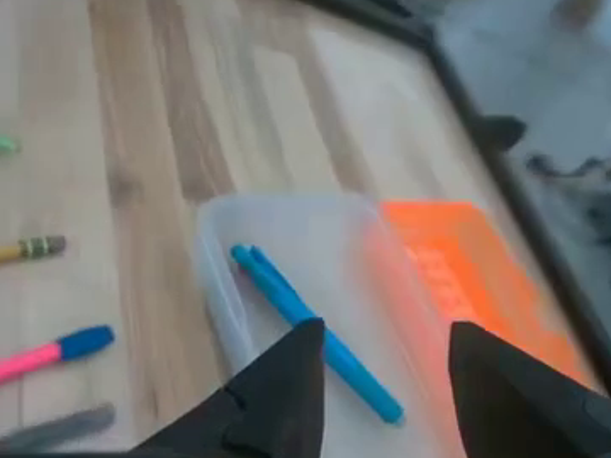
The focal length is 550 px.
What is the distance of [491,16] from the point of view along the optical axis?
4304mm

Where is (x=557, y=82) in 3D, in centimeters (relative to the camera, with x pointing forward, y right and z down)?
(406.0, 189.6, -110.1)

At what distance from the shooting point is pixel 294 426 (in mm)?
69

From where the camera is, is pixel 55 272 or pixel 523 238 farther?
pixel 523 238

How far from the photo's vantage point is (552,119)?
11.807 feet

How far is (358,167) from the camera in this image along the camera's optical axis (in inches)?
18.11

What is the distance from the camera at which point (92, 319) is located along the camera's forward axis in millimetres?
262

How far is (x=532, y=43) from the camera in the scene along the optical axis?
13.742 feet

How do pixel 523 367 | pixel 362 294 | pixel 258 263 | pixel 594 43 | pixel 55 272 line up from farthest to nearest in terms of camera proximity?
pixel 594 43, pixel 362 294, pixel 258 263, pixel 55 272, pixel 523 367

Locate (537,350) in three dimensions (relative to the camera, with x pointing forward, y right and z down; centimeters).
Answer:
(41.2, 17.9, 9.4)

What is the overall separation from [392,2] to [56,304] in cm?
57.3

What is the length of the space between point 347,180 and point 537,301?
7.12 inches

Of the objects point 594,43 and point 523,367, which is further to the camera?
point 594,43

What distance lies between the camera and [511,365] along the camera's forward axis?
3.20 inches

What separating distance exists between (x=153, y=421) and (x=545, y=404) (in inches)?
8.44

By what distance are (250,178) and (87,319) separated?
154 mm

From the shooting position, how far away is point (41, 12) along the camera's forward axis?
367 mm

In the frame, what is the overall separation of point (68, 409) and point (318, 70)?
37.7cm

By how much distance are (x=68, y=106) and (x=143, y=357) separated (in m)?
0.16

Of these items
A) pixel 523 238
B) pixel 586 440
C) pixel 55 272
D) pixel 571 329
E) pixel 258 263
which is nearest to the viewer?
pixel 586 440

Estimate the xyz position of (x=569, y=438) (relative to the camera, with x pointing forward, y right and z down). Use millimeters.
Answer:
(60, 30, 24)

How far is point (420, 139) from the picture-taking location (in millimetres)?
548
